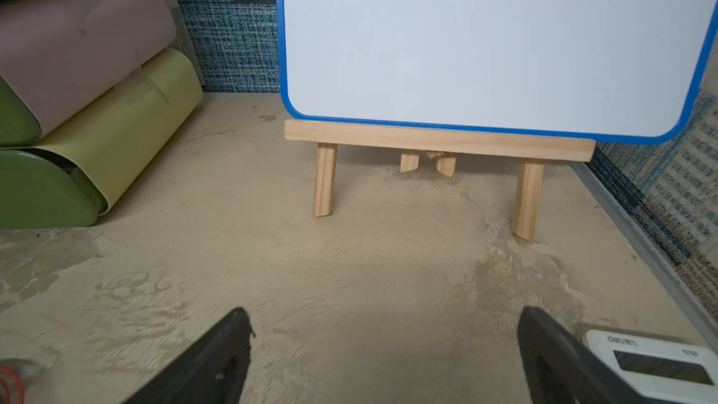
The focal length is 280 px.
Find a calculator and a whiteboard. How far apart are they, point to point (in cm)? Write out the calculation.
Calculator: at (657, 367), depth ≈ 17.1 cm
Whiteboard: at (501, 26), depth ≈ 19.5 cm
Offset in the image plane ≈ 22.2 cm
Depth offset = 19.5 − 17.1 = 2.4 cm
Straight-line distance = √(offset in the image plane² + depth offset²) = √(22.2² + 2.4²) = 22.3 cm
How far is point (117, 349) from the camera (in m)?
0.178
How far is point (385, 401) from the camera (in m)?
0.163
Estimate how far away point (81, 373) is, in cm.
16.8
